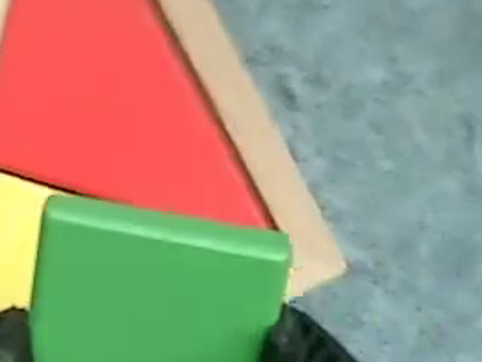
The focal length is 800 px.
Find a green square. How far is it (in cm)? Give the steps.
Location: (153, 307)
Edges: (30, 307), (259, 347)
Size in pixels = sqrt((259 - 30)**2 + (347 - 307)**2) = 232 px
True size ~ 3.5 cm
Distance = focal length * true size / size in pixels = 800 * 3.5 / 232 = 12.1 cm
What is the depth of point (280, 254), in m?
0.12
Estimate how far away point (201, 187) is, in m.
0.17
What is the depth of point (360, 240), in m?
0.18
